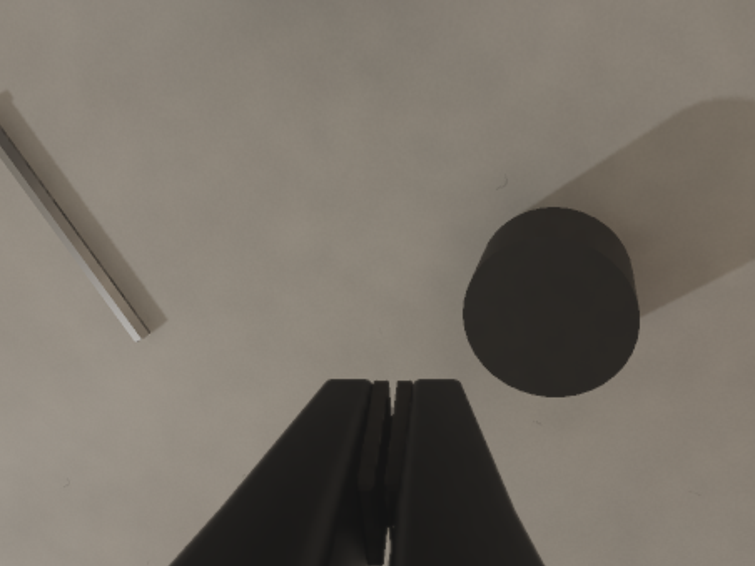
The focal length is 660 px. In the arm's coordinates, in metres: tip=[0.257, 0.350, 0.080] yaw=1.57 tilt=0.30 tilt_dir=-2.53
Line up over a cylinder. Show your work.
Cylinder: at (553, 304)
Spot straight below the gripper: (479, 246)
Error right in the image ≈ 0.019 m
Error up in the image ≈ -0.003 m
Image right, in the arm's axes = (cos(yaw), sin(yaw)) = (cos(1.57), sin(1.57)) = (0.001, 1.000)
Image up, in the arm's axes = (-sin(yaw), cos(yaw)) = (-1.000, 0.001)
Move = error right × image right + error up × image up = 0.019 × (0.001, 1.000) + (-0.003) × (-1.000, 0.001) = (0.003, 0.019) m
New position = tip + move = (0.257, 0.350) + (0.003, 0.019) = (0.260, 0.369) m
Distance to move = √(0.003² + 0.019²) = 0.019 m
Lined up already (within 0.02 m)? 0.019 < 0.02, so yes
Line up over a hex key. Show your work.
Hex key: at (44, 206)
Spot straight below the gripper: (479, 246)
Error right in the image ≈ -0.115 m
Error up in the image ≈ 0.006 m
Image right, in the arm's axes = (cos(yaw), sin(yaw)) = (cos(1.57), sin(1.57)) = (0.001, 1.000)
Image up, in the arm's axes = (-sin(yaw), cos(yaw)) = (-1.000, 0.001)
Move = error right × image right + error up × image up = -0.115 × (0.001, 1.000) + 0.006 × (-1.000, 0.001) = (-0.006, -0.115) m
New position = tip + move = (0.257, 0.350) + (-0.006, -0.115) = (0.251, 0.235) m
Distance to move = √((-0.006)² + (-0.115)²) = 0.115 m
Lined up already (within 0.02 m)? 0.115 ≥ 0.02, so no
